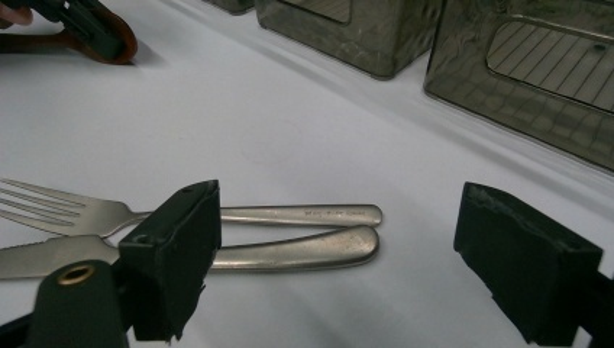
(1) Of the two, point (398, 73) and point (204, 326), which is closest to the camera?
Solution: point (204, 326)
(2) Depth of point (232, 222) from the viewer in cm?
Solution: 16.0
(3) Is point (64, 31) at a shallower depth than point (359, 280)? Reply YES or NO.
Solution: NO
